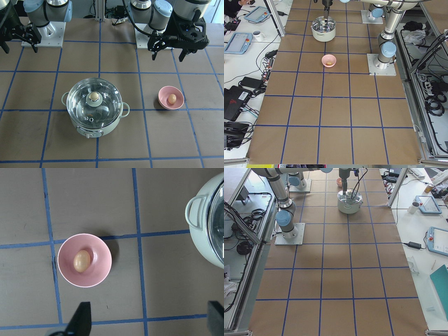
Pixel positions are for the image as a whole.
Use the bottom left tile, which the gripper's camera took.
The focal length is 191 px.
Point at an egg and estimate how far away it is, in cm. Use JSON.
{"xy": [81, 261], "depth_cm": 49.0}
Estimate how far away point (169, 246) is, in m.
0.52
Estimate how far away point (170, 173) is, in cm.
50.1
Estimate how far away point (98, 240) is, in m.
0.48
